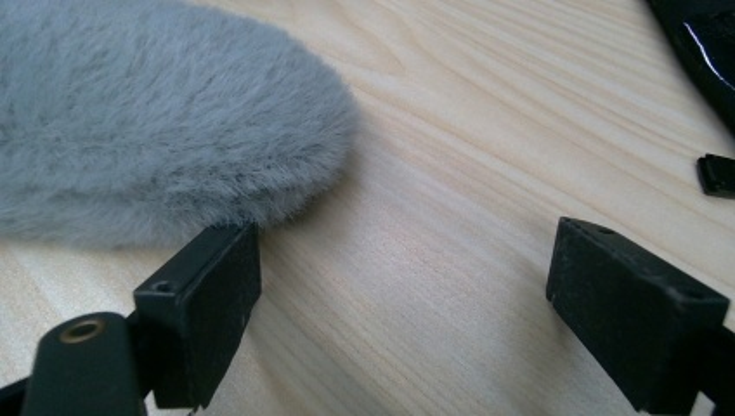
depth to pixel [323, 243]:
4.5 inches
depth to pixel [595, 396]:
3.7 inches
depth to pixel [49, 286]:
4.3 inches
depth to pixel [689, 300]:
2.3 inches
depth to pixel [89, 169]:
3.0 inches
